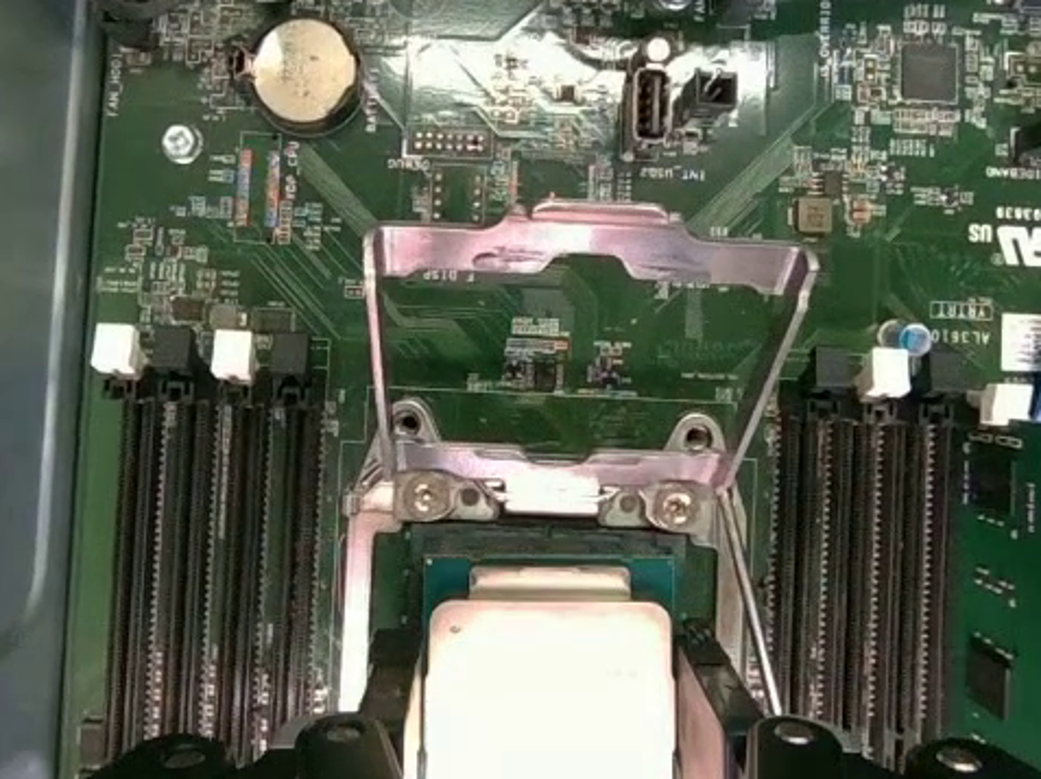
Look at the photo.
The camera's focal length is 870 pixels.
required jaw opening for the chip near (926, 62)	11 millimetres
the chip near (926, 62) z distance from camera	171 millimetres
